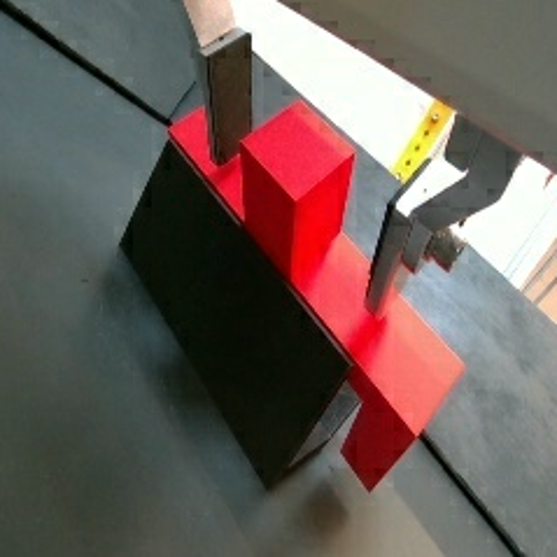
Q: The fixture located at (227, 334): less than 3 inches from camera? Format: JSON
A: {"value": false}
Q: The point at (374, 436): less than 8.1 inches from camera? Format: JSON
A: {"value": true}
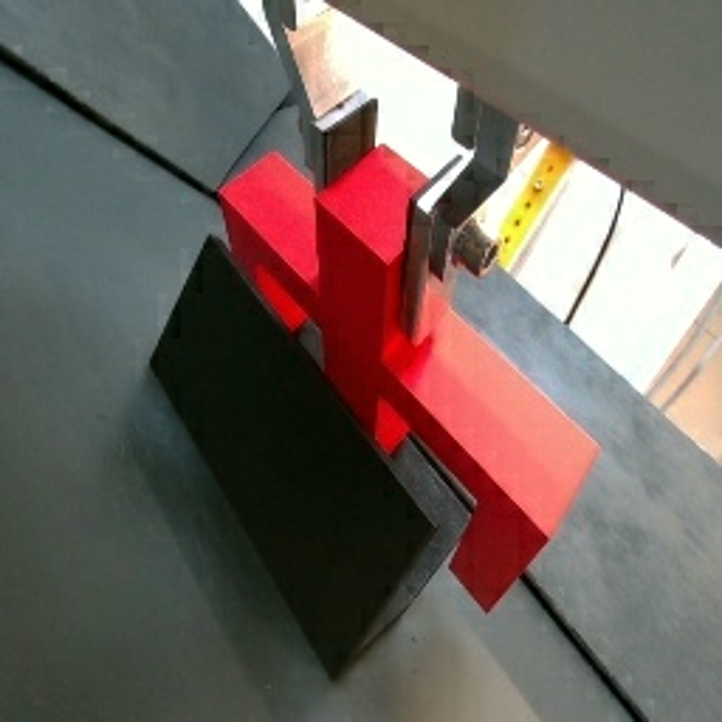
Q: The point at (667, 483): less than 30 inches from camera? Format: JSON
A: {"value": true}
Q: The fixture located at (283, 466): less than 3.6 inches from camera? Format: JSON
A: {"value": false}
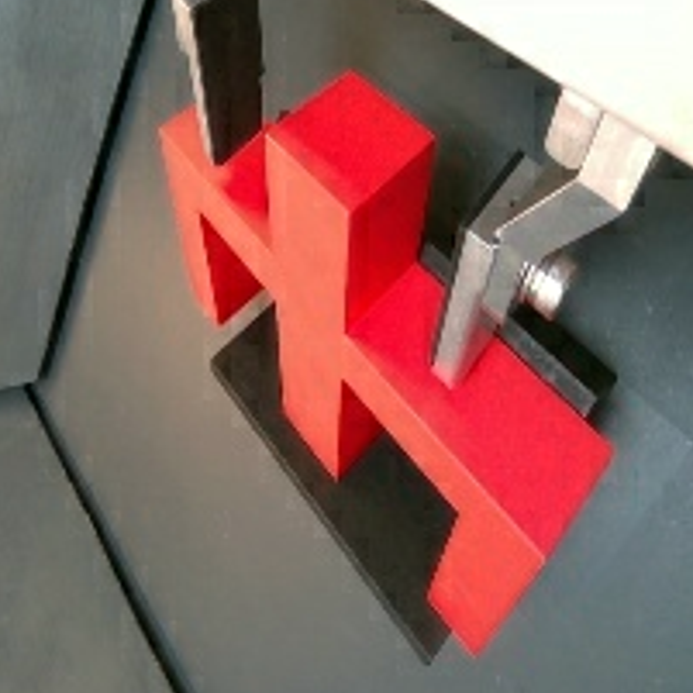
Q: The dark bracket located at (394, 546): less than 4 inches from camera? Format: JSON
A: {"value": false}
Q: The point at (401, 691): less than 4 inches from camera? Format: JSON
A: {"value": false}
